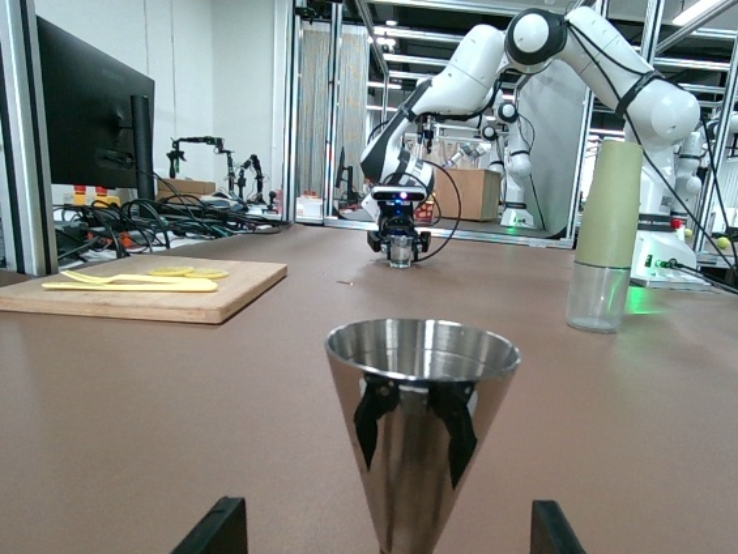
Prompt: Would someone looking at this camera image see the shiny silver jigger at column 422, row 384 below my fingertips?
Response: No.

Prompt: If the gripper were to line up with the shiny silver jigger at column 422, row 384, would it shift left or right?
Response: In this image, the shiny silver jigger at column 422, row 384 sits on the gripper's right.

